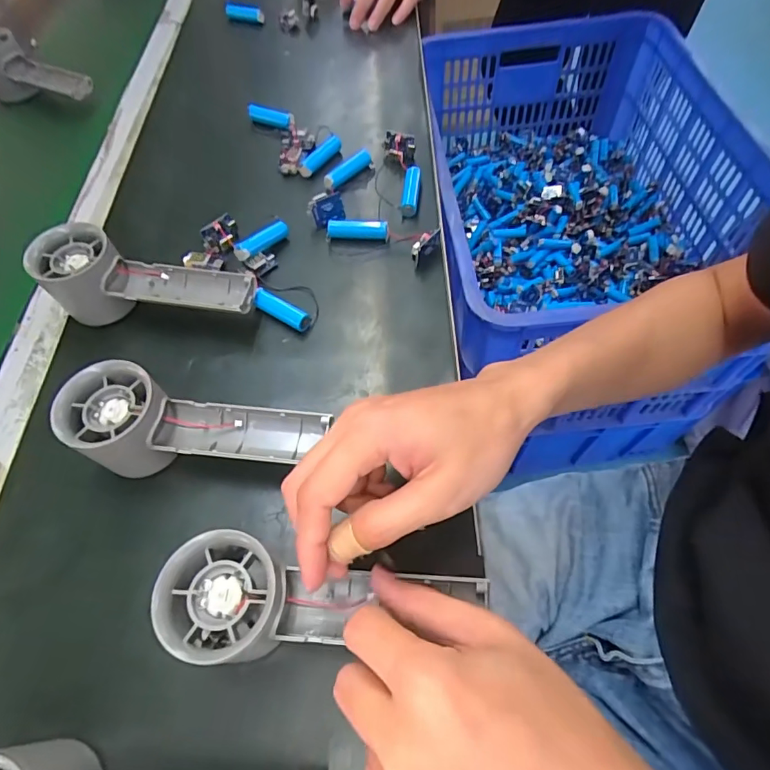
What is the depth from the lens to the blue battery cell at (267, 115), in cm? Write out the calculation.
Edge pixels: (247, 111), (292, 122)
True size parallel to the image plane ~ 4.7 cm
Apparent size = sqrt((292 - 247)**2 + (122 - 111)**2) = 46 px
Focal length ~ 480 px
Depth = focal length * true size / apparent size = 480 * 4.7 / 46 = 49.0 cm
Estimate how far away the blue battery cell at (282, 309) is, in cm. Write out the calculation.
Edge pixels: (254, 295), (310, 326)
True size parallel to the image plane ~ 4.9 cm
Apparent size = sqrt((310 - 254)**2 + (326 - 295)**2) = 64 px
Depth = focal length * true size / apparent size = 480 * 4.9 / 64 = 36.8 cm
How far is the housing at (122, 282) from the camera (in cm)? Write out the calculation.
Edge pixels: (29, 244), (249, 311)
True size parallel to the image plane ~ 17.5 cm
Apparent size = sqrt((249 - 29)**2 + (311 - 244)**2) = 230 px
Depth = focal length * true size / apparent size = 480 * 17.5 / 230 = 36.5 cm
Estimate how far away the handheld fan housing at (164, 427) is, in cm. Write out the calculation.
Edge pixels: (55, 395), (301, 460)
True size parallel to the image plane ~ 15.6 cm
Apparent size = sqrt((301 - 55)**2 + (460 - 395)**2) = 254 px
Depth = focal length * true size / apparent size = 480 * 15.6 / 254 = 29.5 cm
